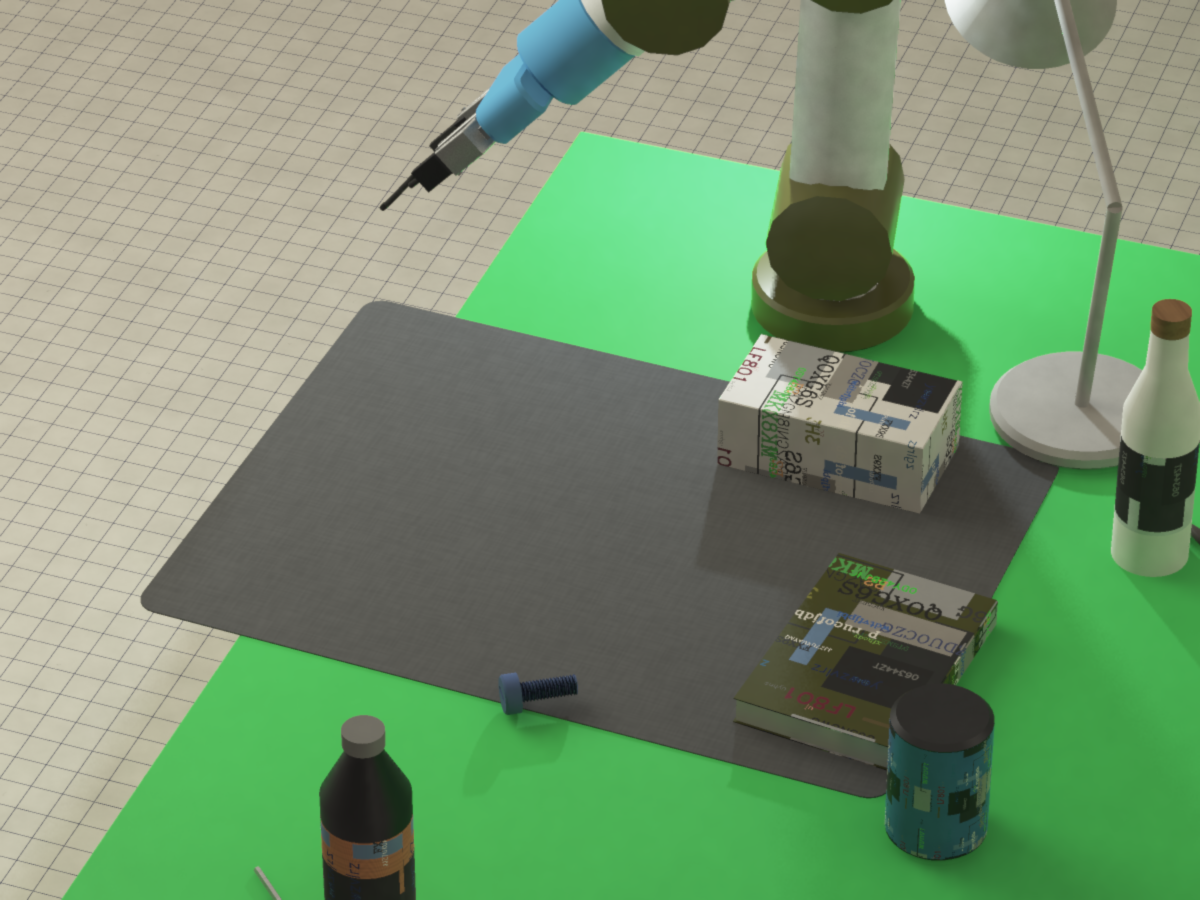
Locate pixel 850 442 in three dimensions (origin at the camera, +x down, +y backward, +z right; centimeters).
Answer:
(-0.6, -354.2, 19.6)

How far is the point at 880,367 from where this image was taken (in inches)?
141.84

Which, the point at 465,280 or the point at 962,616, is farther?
the point at 465,280

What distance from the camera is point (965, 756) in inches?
125.02

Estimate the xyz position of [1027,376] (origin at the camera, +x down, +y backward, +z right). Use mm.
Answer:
(-60, -3673, 347)

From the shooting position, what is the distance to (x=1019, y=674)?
11.161ft

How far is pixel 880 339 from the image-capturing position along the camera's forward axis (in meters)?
3.73

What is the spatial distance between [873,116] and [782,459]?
0.29 m

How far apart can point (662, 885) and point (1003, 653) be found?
367 millimetres

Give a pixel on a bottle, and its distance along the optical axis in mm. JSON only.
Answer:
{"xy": [367, 819], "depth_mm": 3074}

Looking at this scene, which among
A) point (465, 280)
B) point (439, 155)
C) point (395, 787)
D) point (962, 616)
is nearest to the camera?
point (395, 787)

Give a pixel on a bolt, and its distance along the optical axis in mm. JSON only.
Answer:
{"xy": [532, 690], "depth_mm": 3355}

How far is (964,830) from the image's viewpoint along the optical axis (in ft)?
10.56

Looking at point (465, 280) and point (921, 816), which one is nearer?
point (921, 816)

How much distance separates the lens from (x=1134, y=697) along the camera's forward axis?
338.0 centimetres

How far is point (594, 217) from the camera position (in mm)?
3891

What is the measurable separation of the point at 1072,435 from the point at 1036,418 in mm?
35

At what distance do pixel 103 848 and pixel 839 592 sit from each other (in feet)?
1.97

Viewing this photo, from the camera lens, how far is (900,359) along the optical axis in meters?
3.73
